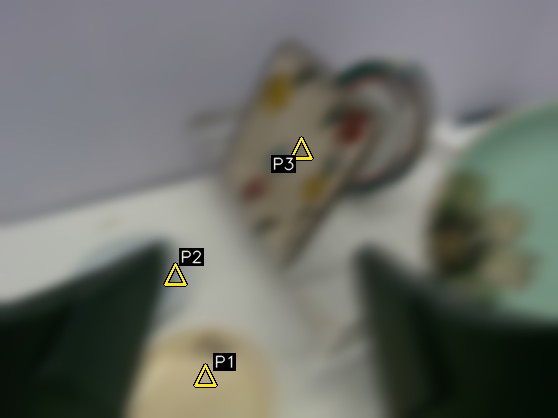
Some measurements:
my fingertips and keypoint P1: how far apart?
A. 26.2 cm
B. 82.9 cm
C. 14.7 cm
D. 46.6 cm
A. 26.2 cm
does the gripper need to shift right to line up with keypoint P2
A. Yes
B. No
B. No
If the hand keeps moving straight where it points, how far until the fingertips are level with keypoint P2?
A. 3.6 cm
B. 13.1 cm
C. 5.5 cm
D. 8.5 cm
B. 13.1 cm
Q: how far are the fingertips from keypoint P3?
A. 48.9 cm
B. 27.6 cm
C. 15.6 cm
B. 27.6 cm
